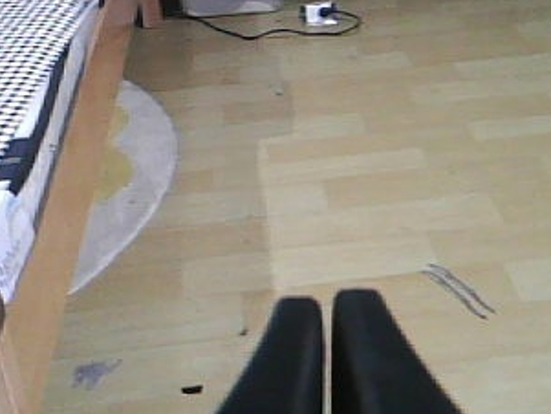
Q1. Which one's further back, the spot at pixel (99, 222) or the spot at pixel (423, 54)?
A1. The spot at pixel (423, 54)

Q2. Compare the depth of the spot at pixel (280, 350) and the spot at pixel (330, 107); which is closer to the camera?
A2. The spot at pixel (280, 350)

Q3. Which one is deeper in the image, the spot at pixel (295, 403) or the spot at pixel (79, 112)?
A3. The spot at pixel (79, 112)

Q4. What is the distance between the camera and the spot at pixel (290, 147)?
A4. 2.15 m

